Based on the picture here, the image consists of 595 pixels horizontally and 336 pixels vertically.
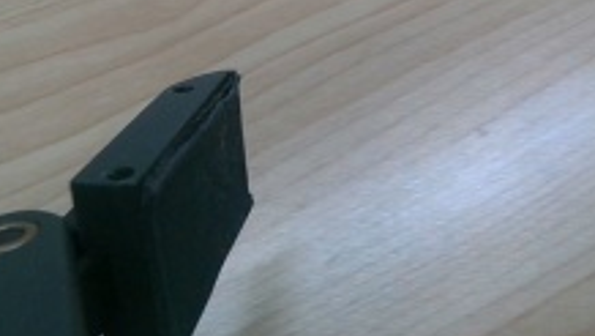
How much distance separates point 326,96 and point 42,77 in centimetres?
7.1

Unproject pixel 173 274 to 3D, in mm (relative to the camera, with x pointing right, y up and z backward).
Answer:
(-15, -13, -81)

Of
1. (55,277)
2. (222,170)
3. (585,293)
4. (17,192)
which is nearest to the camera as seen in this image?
(55,277)

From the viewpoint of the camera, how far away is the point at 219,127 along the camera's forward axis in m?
0.095

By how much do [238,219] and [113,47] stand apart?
0.081 metres

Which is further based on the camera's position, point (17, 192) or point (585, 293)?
point (17, 192)

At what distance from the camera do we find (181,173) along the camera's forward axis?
82 millimetres

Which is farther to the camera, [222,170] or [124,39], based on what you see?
[124,39]

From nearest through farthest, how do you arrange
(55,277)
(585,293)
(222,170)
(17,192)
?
(55,277), (222,170), (585,293), (17,192)

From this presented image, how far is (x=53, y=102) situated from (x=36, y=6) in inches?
1.29

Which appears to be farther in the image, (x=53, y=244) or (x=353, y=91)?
(x=353, y=91)

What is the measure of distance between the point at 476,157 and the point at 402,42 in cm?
4.0

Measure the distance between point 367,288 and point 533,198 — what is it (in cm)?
4.6

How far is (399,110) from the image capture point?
0.150 metres

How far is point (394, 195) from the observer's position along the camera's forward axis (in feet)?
0.458

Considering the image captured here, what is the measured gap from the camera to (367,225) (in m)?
0.137

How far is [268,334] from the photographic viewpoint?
12.8 centimetres

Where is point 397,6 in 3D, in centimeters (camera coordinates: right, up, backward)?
(2.9, 4.6, -16.6)

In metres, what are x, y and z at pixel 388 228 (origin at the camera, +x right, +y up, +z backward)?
(0.021, -0.014, -0.136)

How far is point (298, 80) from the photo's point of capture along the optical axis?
156 millimetres

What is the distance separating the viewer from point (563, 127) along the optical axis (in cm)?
14.5

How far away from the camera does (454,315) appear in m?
0.126

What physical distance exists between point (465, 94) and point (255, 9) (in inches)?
2.49
